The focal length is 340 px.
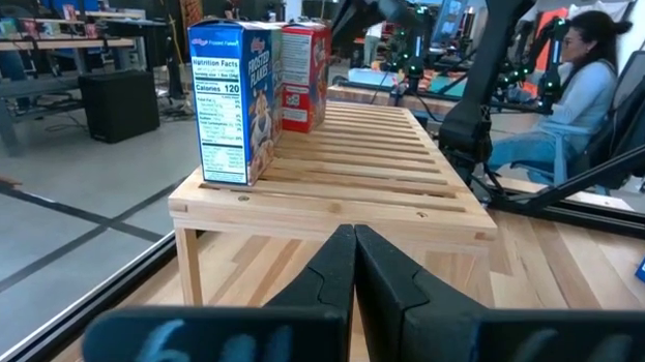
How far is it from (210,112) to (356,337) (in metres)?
0.27

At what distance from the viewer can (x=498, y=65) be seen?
22.29 inches

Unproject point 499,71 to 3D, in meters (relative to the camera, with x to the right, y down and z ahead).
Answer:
(0.304, -0.188, 0.569)

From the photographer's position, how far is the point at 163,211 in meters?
2.13

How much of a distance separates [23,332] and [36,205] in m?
1.11

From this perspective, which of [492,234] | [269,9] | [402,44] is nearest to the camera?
[492,234]

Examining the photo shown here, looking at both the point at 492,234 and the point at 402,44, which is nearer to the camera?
the point at 492,234

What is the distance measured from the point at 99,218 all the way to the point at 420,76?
199.4cm

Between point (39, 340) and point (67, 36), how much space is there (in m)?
3.60

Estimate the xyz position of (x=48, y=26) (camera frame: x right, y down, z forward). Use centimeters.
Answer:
(-231.5, -130.6, 283.8)

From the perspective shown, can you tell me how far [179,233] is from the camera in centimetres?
26.4

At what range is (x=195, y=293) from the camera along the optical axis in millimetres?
298

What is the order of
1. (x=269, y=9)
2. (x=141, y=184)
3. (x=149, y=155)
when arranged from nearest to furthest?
(x=141, y=184)
(x=149, y=155)
(x=269, y=9)

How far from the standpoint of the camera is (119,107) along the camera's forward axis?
3.05 metres

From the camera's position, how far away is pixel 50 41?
2694 mm

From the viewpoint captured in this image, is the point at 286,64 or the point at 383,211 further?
the point at 286,64

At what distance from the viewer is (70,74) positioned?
10.542ft

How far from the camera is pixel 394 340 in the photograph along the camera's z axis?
6.4cm

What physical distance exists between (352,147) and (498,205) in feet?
1.32

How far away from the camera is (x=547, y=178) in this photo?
1.71 metres

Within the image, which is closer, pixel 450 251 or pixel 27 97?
pixel 450 251

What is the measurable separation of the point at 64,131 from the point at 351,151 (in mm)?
3871

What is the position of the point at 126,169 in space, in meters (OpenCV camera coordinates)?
(-1.534, -0.093, 2.634)
